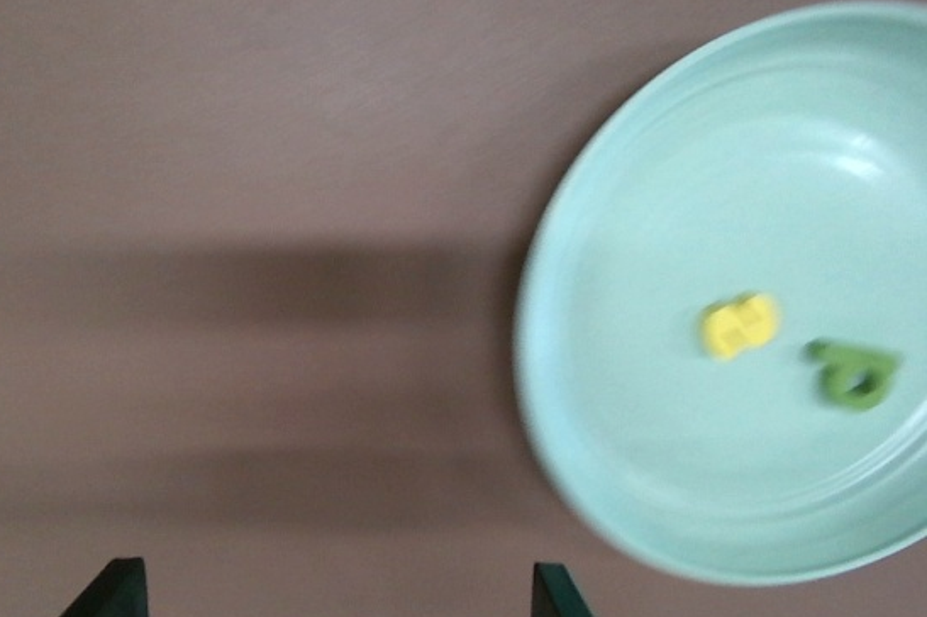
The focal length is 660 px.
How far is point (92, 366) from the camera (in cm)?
24.3
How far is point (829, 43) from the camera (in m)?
0.208
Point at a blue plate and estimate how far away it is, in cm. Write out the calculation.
Position in the image: (763, 168)
Endpoints: (721, 38), (721, 582)
Span in pixels = 582 − 38 = 544 px
Physical span ≈ 18.9 cm
Distance from the camera = focal length × physical span / span in pixels = 660 × 18.9 / 544 = 22.9 cm
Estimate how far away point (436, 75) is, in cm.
22.1
